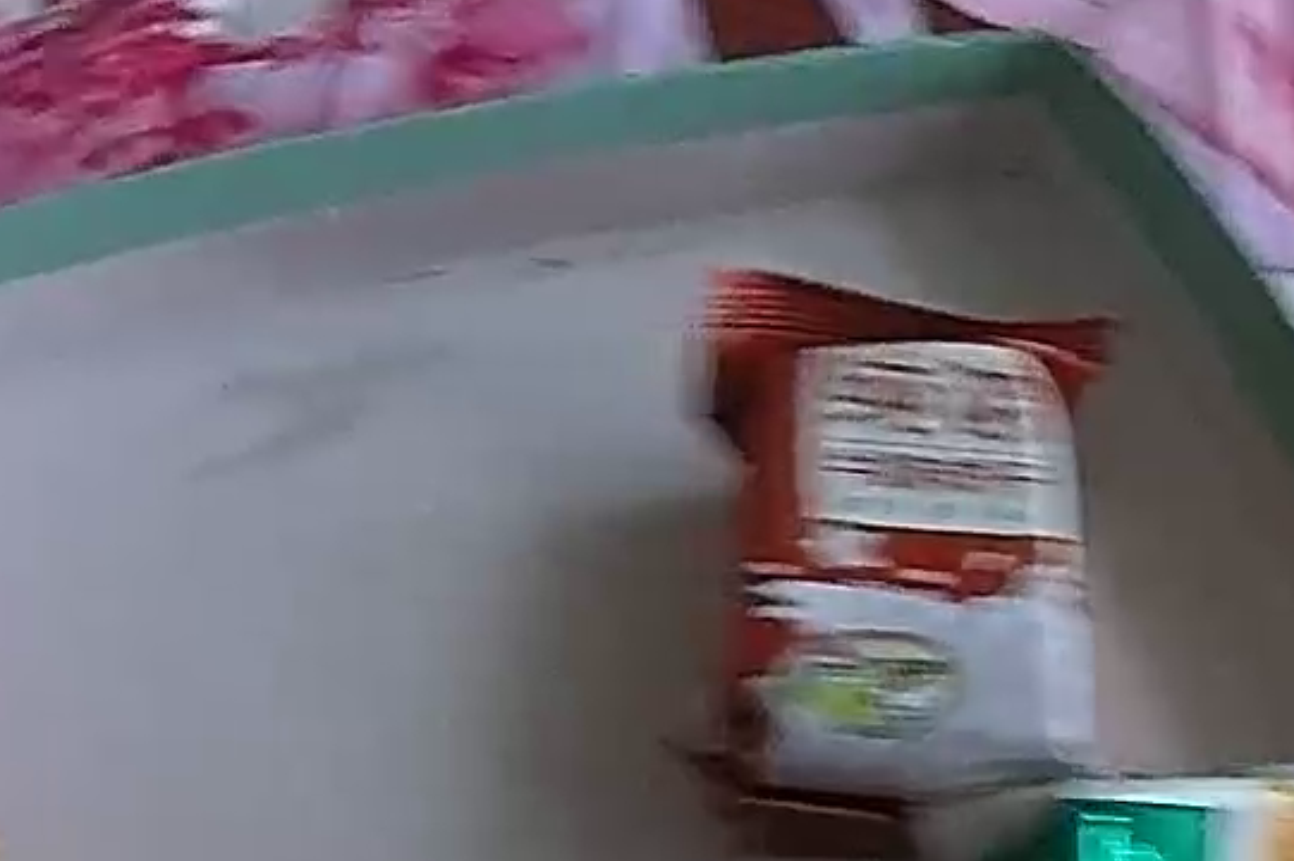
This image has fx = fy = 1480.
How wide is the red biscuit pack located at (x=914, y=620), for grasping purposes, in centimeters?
4.2
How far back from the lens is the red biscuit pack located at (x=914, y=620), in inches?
6.7
